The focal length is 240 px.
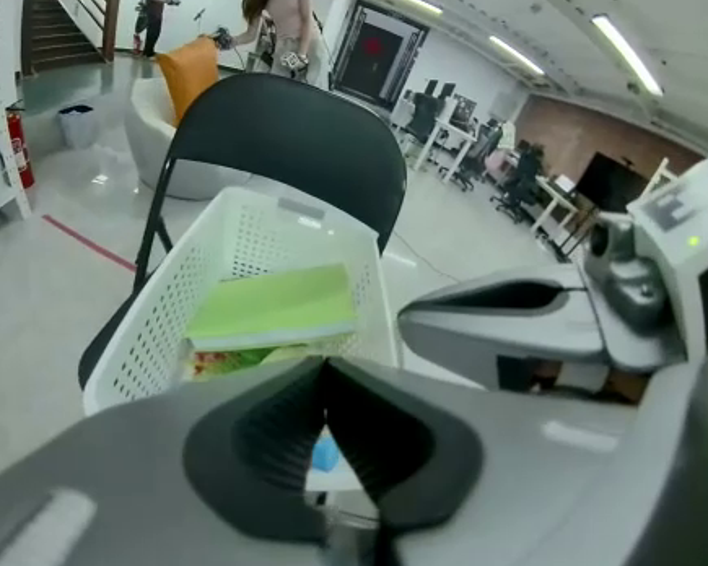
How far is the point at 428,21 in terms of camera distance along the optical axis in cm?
318.1

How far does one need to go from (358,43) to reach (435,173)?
412.8 cm

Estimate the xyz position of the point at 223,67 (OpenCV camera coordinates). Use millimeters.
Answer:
(-2025, -3397, 2618)

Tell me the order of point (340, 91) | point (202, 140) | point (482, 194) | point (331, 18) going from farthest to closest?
point (340, 91) > point (482, 194) > point (331, 18) > point (202, 140)

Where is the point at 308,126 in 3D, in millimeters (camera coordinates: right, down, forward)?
(-72, -263, 353)

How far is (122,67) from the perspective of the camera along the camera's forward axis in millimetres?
1720

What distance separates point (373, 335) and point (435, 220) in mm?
2121

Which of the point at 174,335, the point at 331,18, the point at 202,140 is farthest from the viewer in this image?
the point at 331,18

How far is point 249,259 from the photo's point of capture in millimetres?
429

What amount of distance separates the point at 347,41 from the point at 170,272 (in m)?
6.69

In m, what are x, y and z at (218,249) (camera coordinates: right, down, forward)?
(-0.222, -0.050, 0.366)

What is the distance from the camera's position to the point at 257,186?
4.663ft

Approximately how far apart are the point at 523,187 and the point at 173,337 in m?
4.52

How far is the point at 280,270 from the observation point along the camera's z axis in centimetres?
45.2

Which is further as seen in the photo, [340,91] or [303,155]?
[340,91]

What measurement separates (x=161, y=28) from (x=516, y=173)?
635.9 centimetres

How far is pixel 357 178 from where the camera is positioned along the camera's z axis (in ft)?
1.30

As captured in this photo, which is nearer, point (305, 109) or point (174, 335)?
point (174, 335)

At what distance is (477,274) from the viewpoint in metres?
1.84

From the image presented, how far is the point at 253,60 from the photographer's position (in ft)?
7.99

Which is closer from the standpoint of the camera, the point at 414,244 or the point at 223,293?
the point at 223,293

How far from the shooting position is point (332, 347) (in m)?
0.35

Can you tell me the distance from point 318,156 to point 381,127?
0.12m
